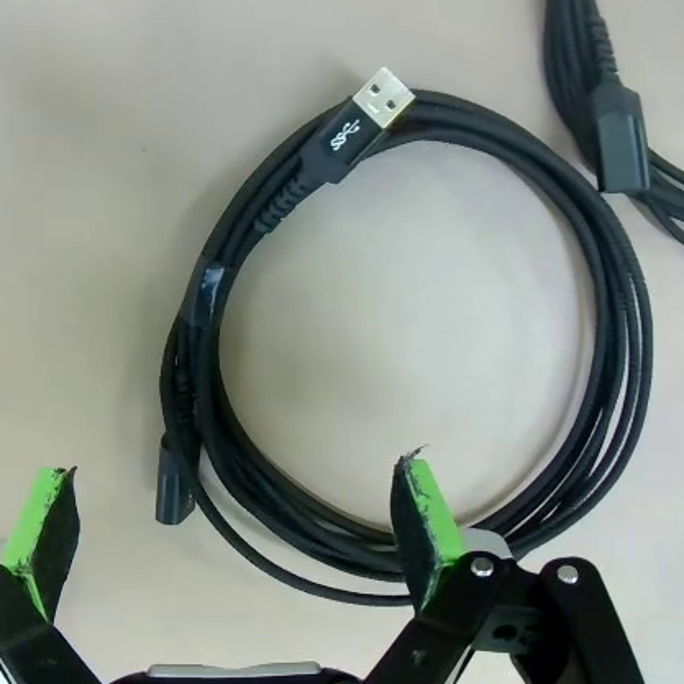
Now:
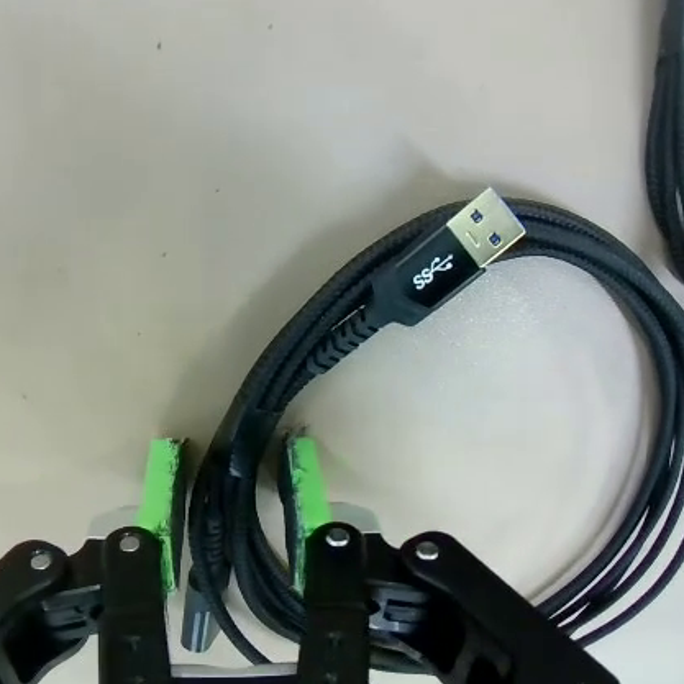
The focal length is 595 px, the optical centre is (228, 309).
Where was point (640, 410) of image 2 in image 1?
[575, 298]
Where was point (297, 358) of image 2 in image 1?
[245, 220]
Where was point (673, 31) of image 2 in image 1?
out of view
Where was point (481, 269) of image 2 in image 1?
[383, 130]
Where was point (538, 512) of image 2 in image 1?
[487, 398]
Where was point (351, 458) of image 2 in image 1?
[302, 329]
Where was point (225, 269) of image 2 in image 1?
[188, 158]
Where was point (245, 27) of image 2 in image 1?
out of view
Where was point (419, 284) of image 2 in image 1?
[335, 146]
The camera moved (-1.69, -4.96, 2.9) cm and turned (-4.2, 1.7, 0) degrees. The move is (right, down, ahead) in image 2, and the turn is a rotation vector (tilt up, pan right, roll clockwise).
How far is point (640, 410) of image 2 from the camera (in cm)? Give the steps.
Match in image 1: (575, 298)
Lens distortion: too large to triangulate
Estimated depth ~ 15.6 cm
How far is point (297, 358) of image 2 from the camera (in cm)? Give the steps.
Match in image 1: (245, 220)
Lens distortion: small
Without the rotation = (245, 220) rotated by (4.2, -1.7, 0) degrees = (227, 175)
Disparity in y = 175 - 358 = -183 px
Pixels from centre = 175 - 309 = -134 px
Depth = (focal length * move down - pixels from centre * move ahead) / disparity = (595 * (-4.96) - (-134) * 2.9) / (-183) = (-2951.2 - (-388.6)) / (-183) = -2562.6 / (-183) = 14.0 cm
